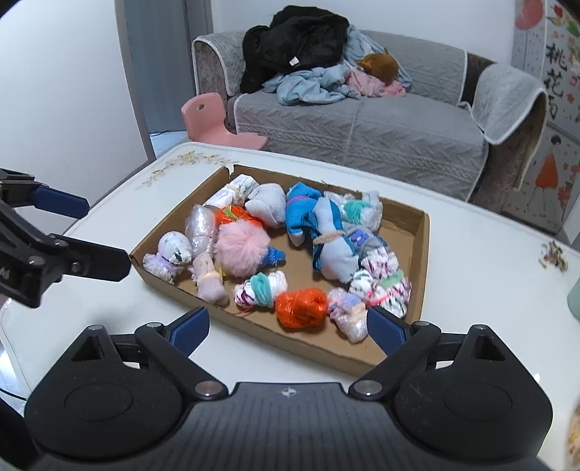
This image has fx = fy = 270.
which of the pink fluffy ball and the surface at 88,268 does the camera see from farther away -> the pink fluffy ball
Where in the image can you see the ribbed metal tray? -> no ribbed metal tray visible
Is the shallow cardboard tray near 422,254 more than 40 cm from where the picture was taken? -> no
I want to know how far the blue sock roll near 303,214 is from the camera. I need it in centimeters. No need to be exact. -> 27 cm
How far is the surface at 179,274 located from the surface at 304,213 (centimeters)? No need to be exact. -> 14 cm
